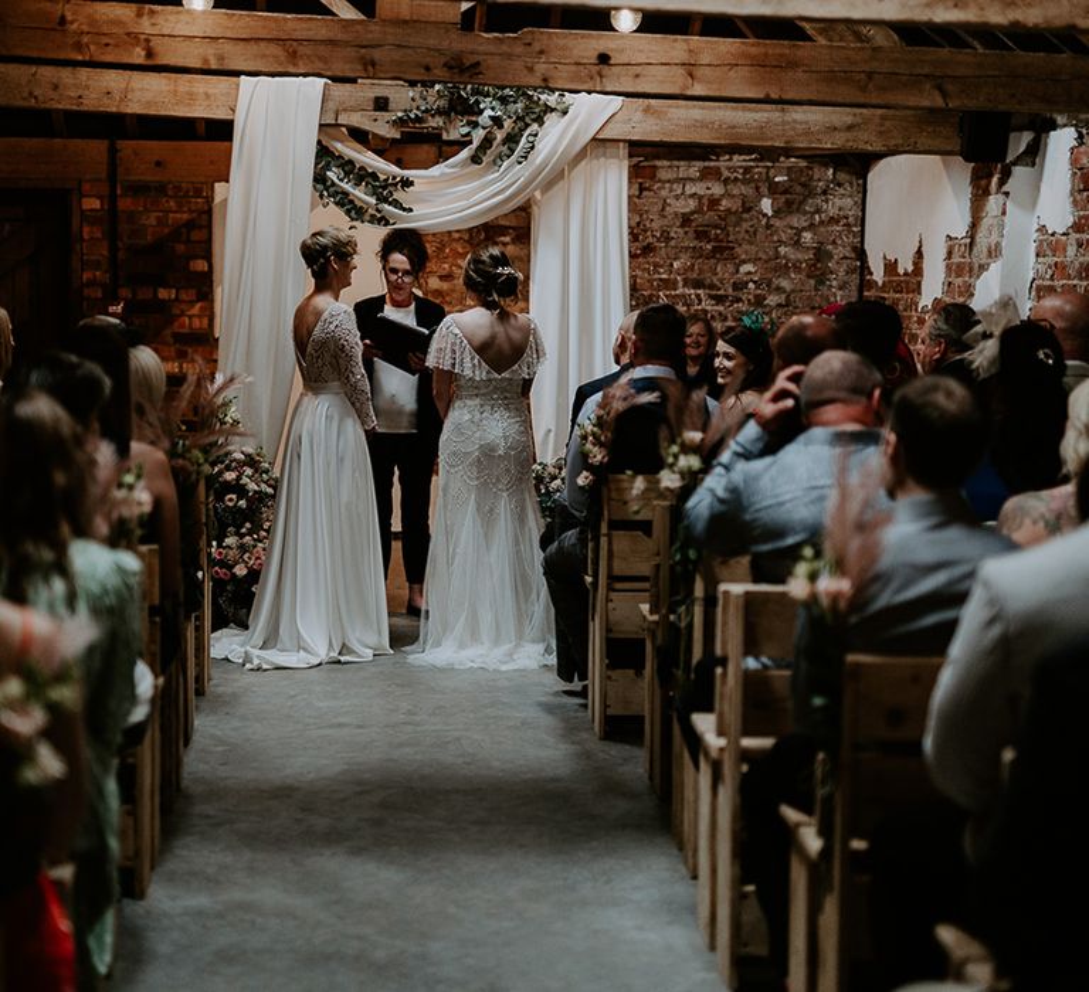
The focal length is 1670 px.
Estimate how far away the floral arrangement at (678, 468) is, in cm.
473.0
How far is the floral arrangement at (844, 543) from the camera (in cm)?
285.7
